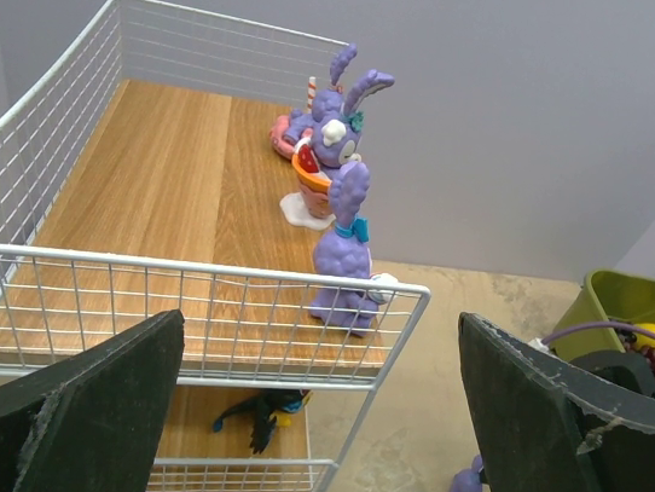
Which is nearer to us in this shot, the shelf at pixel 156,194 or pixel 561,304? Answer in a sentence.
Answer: Looking at the shelf at pixel 156,194 and pixel 561,304, what sits nearer the lens is the shelf at pixel 156,194.
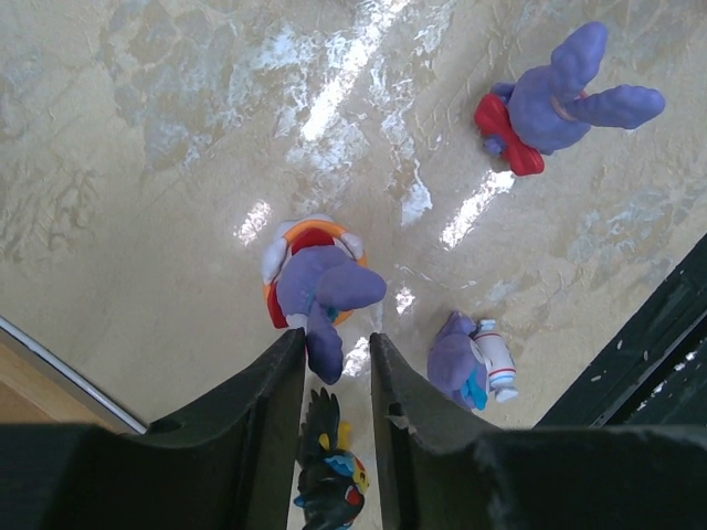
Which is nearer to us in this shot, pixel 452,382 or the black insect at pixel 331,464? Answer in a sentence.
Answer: Looking at pixel 452,382 and the black insect at pixel 331,464, what sits nearer the lens is pixel 452,382.
